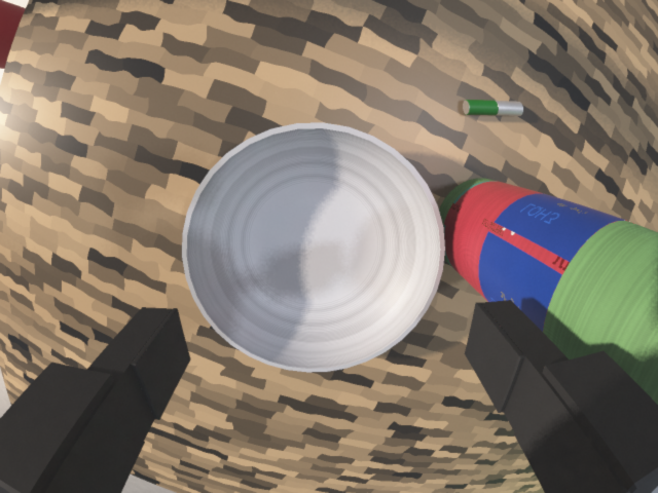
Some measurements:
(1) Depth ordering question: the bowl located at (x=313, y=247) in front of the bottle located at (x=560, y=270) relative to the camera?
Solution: No
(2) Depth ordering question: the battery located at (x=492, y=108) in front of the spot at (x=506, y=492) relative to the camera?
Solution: Yes
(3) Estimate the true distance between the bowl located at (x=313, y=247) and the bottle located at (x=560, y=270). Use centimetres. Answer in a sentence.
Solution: A straight line from the bowl located at (x=313, y=247) to the bottle located at (x=560, y=270) would be 14.9 cm long.
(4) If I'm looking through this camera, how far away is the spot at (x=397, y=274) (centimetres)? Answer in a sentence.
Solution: In this image, the depth of the spot at (x=397, y=274) is roughly 21.1 cm.
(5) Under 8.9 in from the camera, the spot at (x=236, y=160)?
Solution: Yes
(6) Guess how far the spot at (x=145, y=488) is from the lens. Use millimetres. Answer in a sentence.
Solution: The range from the camera to the spot at (x=145, y=488) is 1537 mm.
